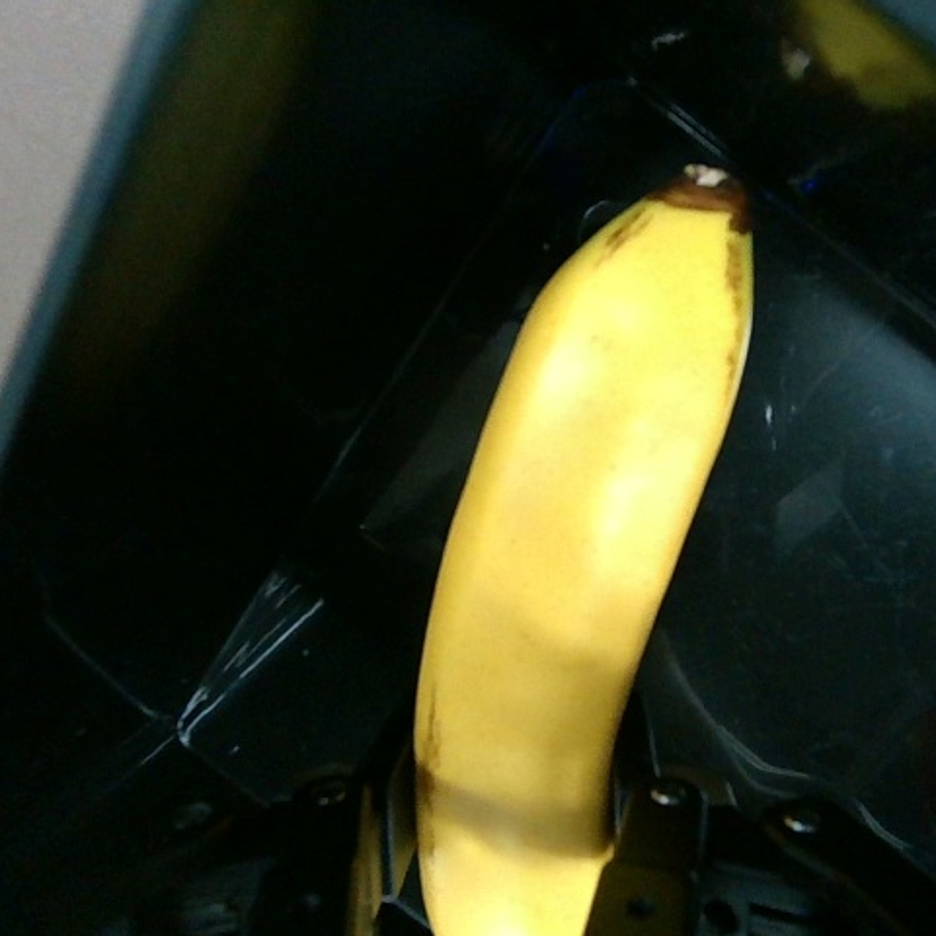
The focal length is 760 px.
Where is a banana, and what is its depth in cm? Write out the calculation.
Pixel: (619, 389)
Edge pixels: (455, 518), (669, 578)
Span in the image = √((669 - 455)² + (578 - 518)²) = 222 px
True span ≈ 3.7 cm
Distance from the camera = focal length × true span / span in the image = 760 × 3.7 / 222 = 12.7 cm
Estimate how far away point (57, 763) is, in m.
0.170
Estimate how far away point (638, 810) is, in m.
0.115
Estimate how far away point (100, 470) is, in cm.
10.4
